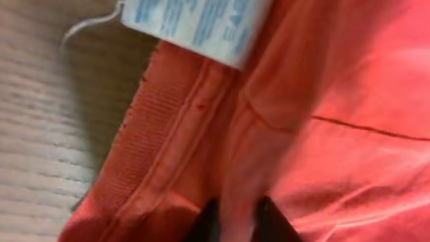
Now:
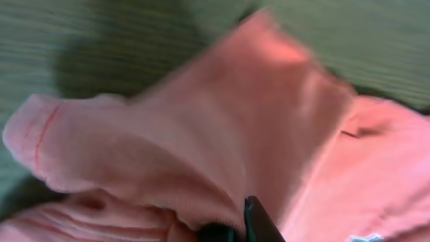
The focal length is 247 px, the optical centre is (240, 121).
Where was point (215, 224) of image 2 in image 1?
on the gripper
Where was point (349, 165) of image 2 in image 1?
out of view
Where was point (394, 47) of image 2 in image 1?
out of view
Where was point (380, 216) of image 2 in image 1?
out of view
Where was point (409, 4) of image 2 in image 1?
out of view
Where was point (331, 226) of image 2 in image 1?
out of view
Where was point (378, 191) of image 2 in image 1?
out of view
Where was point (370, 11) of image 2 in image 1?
out of view
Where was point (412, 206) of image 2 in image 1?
out of view
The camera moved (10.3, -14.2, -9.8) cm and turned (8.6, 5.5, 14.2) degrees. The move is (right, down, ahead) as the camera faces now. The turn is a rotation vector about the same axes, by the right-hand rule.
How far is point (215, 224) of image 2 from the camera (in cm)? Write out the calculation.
In image 1: it moves with the camera, so can't triangulate
Depth ≈ 6.9 cm
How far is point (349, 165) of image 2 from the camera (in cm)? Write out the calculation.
In image 1: out of view, so can't triangulate
Depth ≈ 24.8 cm
